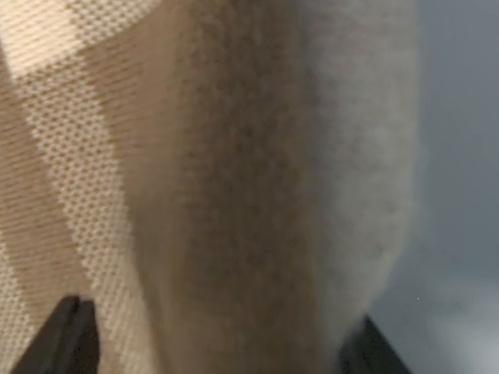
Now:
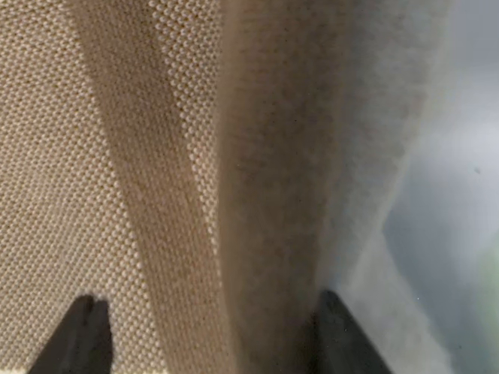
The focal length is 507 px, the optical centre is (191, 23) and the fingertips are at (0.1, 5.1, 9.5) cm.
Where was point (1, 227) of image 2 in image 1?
out of view
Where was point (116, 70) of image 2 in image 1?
[15, 205]
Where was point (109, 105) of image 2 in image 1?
[14, 242]
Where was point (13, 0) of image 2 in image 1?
out of view
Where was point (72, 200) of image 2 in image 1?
out of view
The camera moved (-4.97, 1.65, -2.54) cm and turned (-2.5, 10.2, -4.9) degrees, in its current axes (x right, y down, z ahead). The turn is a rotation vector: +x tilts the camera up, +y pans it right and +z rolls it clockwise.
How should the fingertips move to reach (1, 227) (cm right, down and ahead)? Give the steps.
Same point in image 1: out of view, so can't triangulate
Estimated depth ~ 16.3 cm
Right of the camera ~ -6.1 cm
Down from the camera ~ 6.1 cm
Offset = (right, down, depth) - fingertips = (-6.1, 6.1, 16.3) - (0.1, 5.1, 9.5) = (-6.2, 1.0, 6.8) cm
Is that point where the fingertips would close? no
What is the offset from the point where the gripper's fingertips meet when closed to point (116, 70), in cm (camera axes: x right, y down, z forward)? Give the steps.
Same point in image 1: (15, 205)
Lens distortion: small
Corrected for the turn = (15, 205) rotated by (2.5, -10.2, 4.9) degrees = (-106, 174)
Shift in x = -106 - 116 = -222 px
Pixels from centre = -106 - 191 = -297 px
Depth = (focal length * move right - pixels from centre * move ahead) / shift = (507 * (-4.97) - (-297) * (-2.54)) / (-222) = (-2519.79 - 754.38) / (-222) = -3274.17 / (-222) = 14.7 cm
Right of the camera = (x - centre x) * depth / focal length = (116 - 191) * 14.7 / 507 = -2.2 cm
Down from the camera = (y - centre y) * depth / focal length = (70 - 23) * 14.7 / 507 = 1.4 cm
Offset = (right, down, depth) - fingertips = (-2.2, 1.4, 14.7) - (0.1, 5.1, 9.5) = (-2.3, -3.7, 5.2) cm
Is that point where the fingertips would close? no
